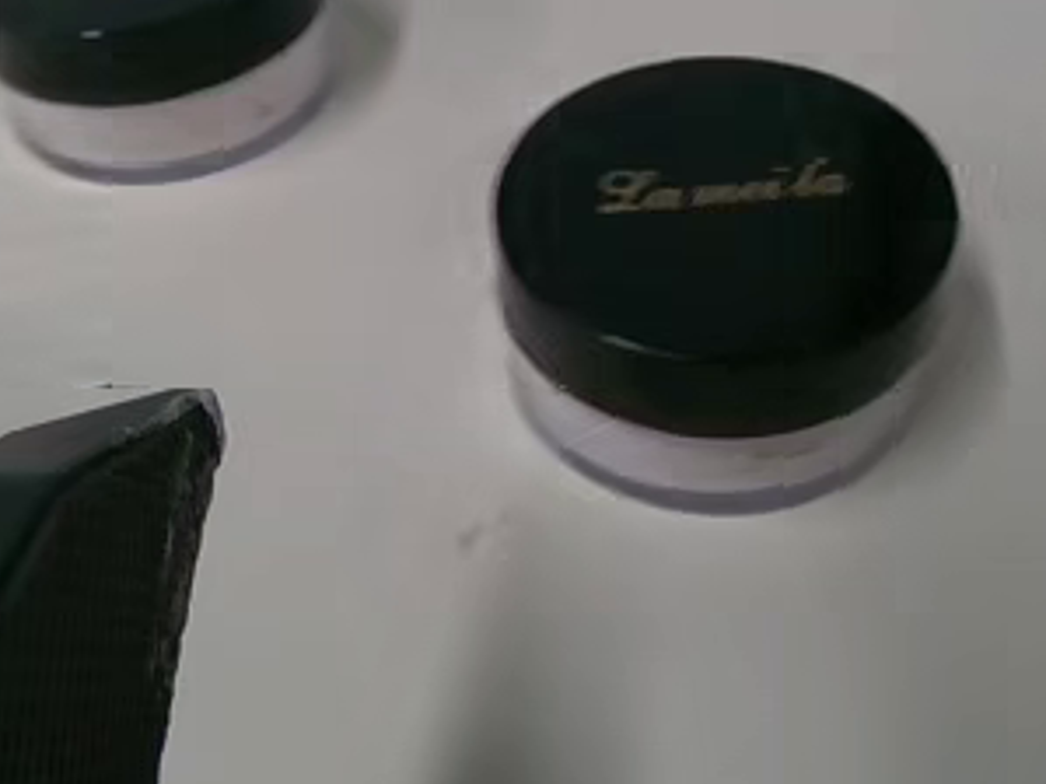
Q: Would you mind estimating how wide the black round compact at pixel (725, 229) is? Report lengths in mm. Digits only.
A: 49
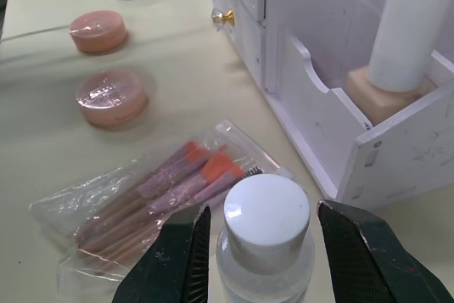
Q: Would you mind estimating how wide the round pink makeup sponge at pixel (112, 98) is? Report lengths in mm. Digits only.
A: 51
